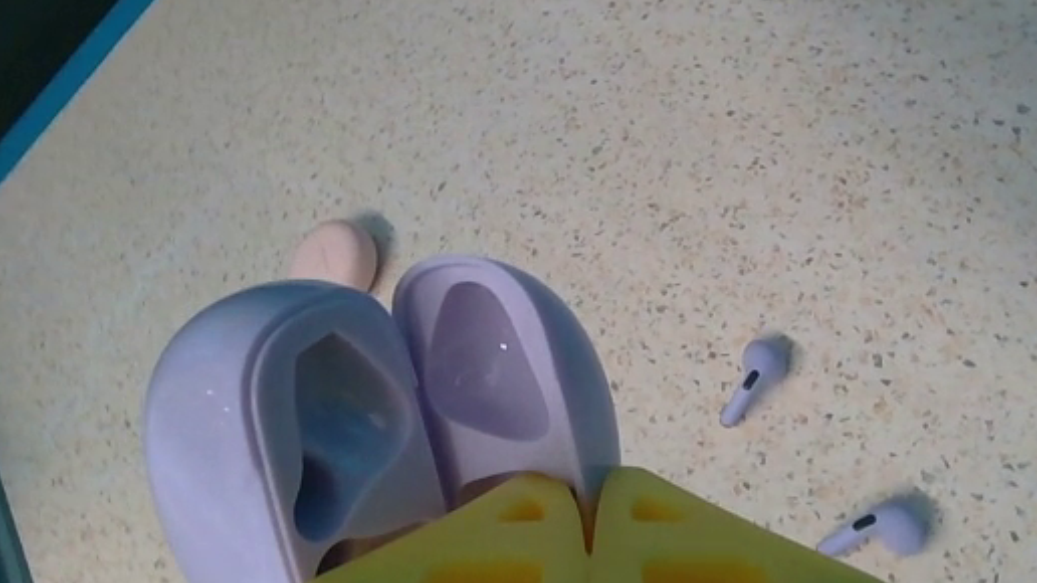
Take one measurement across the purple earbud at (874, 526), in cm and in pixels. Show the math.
Physical size ≈ 2.6 cm
Edge pixels: (841, 526), (929, 526)
Size in pixels = 929 - 841 = 88 px
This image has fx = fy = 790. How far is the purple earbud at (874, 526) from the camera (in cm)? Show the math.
Distance = focal length · physical size / size in pixels = 790 · 2.6 / 88 = 23.3 cm
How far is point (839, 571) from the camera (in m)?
0.067
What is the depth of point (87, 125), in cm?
59.3
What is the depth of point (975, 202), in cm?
27.5
